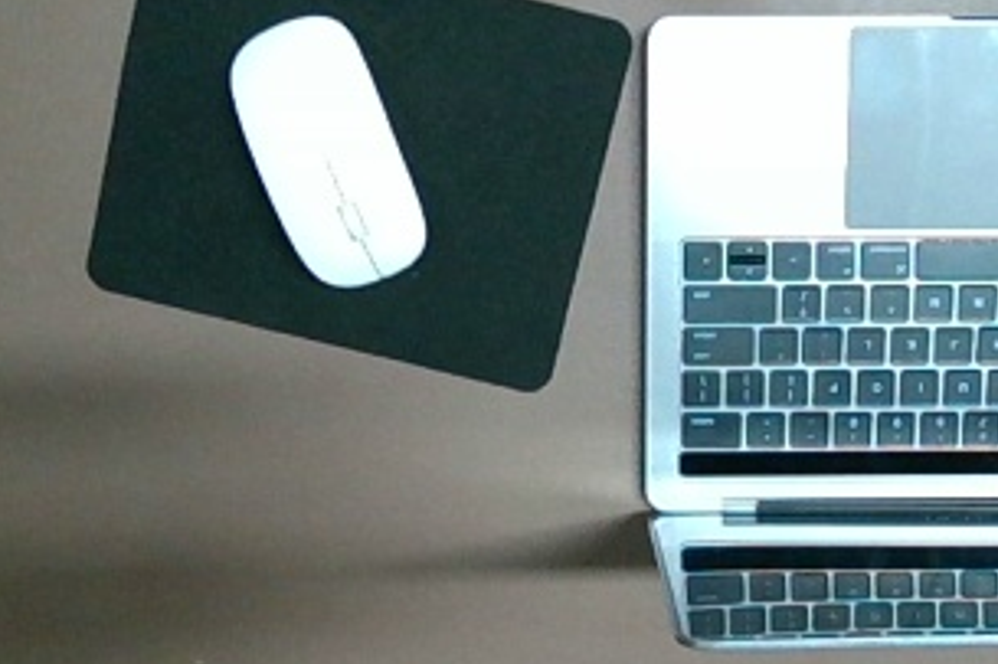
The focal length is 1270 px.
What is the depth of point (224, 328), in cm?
54.9
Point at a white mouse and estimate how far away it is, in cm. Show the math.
Position in the image: (312, 116)
Endpoints: (275, 25), (377, 280)
Size in pixels = sqrt((377 - 275)**2 + (280 - 25)**2) = 275 px
True size ~ 11.1 cm
Distance from the camera = focal length * true size / size in pixels = 1270 * 11.1 / 275 = 51.3 cm
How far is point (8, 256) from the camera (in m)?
0.545
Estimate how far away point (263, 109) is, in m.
0.512
